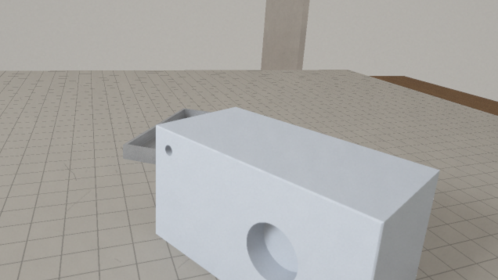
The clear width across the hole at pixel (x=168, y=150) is 0.5 cm.
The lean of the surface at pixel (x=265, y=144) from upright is 90 degrees.
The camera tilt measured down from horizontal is 20 degrees.
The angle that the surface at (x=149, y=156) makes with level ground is 90 degrees.
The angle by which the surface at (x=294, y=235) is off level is 90 degrees.
